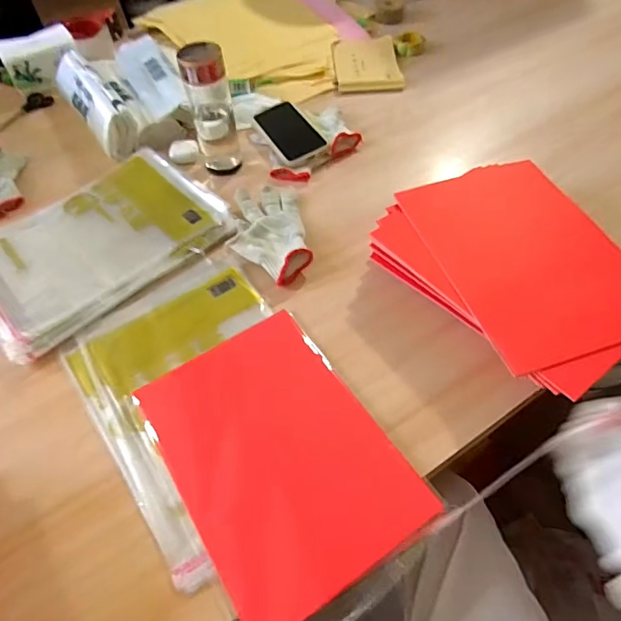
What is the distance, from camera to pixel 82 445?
0.509 meters

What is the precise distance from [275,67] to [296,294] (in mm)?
618

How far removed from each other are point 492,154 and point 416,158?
0.138 metres

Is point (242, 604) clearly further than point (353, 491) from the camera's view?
No

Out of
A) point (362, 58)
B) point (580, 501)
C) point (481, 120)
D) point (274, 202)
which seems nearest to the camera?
point (580, 501)

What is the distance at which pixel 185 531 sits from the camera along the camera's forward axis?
44.6cm

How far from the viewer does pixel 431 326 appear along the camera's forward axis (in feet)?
1.901

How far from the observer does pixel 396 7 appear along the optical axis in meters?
1.081

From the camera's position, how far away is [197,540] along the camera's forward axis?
44.1 cm

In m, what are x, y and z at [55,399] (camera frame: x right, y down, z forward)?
(-0.298, 0.104, 0.539)

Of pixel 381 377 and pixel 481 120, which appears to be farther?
pixel 481 120

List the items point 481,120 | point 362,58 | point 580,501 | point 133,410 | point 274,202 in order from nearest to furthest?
point 580,501 < point 133,410 < point 274,202 < point 481,120 < point 362,58

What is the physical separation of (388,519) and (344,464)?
6.8cm

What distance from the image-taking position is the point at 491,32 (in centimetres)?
105.3

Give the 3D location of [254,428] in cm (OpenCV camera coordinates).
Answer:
(-6.3, 13.1, 51.4)

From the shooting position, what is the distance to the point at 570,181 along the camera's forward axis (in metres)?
0.766

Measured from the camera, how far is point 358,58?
963mm

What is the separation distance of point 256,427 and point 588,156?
730 millimetres

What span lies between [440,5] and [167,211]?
926 mm

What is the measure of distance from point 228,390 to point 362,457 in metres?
0.171

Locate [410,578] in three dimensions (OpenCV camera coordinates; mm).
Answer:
(115, 306, 527)

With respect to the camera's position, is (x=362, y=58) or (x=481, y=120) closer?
(x=481, y=120)

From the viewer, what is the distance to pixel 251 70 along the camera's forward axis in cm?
100.5
